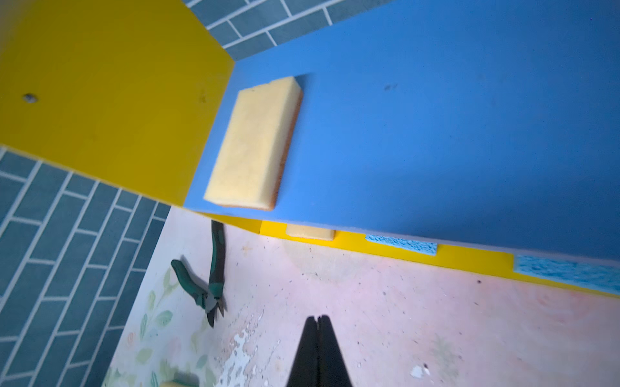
Query: For the point at (150, 182) and the point at (271, 23), which is farther from the camera?
Result: the point at (271, 23)
Query: Is the point at (182, 350) farther from the camera than the point at (283, 99), or is it the other way around?
Result: the point at (182, 350)
Query: From where this photo was taken, how far away is the point at (573, 43)? A rough figure will do.
Result: 12 centimeters
Query: How much farther from the camera is the point at (199, 277) than the point at (150, 129)? A rough figure will do.
Result: 19 centimeters
